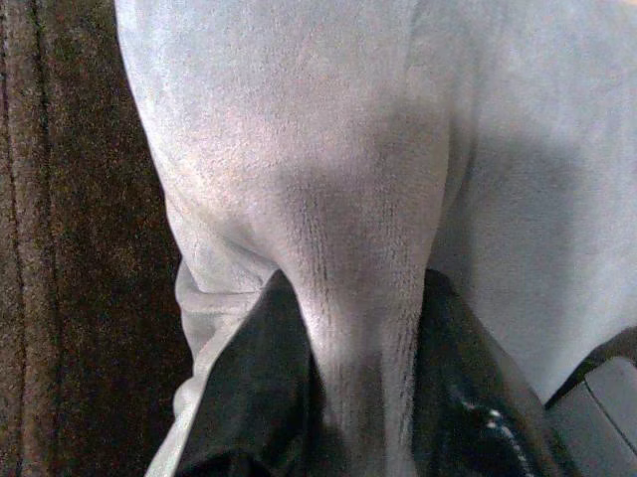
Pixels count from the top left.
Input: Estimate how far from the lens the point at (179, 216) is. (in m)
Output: around 0.115 meters
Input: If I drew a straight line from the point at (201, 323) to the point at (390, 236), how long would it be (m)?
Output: around 0.081 meters
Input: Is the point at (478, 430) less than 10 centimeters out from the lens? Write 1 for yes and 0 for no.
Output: 1
